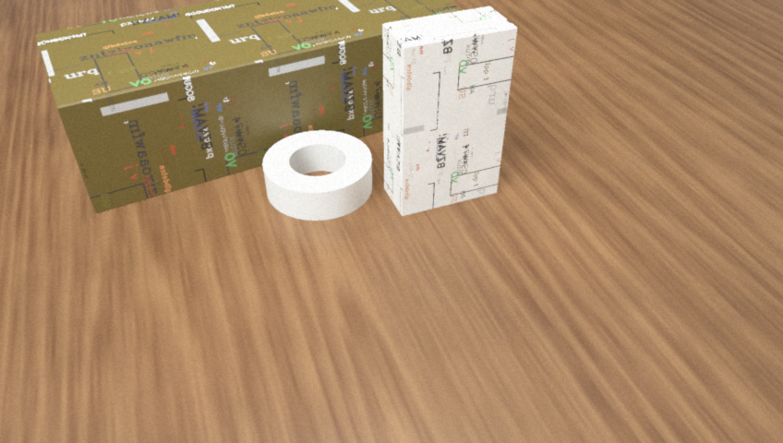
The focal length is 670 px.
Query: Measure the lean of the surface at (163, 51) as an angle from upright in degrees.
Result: 90
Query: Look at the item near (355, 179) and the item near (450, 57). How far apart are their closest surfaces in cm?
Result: 0.7
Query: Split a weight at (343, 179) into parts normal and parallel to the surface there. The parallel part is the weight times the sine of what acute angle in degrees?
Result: 0
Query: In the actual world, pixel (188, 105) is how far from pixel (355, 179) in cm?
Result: 9.7
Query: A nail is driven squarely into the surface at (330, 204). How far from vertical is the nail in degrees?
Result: 90
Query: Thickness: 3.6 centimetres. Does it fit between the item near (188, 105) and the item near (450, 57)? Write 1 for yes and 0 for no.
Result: 1
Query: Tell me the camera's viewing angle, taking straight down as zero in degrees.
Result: 50
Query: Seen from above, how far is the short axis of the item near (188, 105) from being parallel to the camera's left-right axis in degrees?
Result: 62
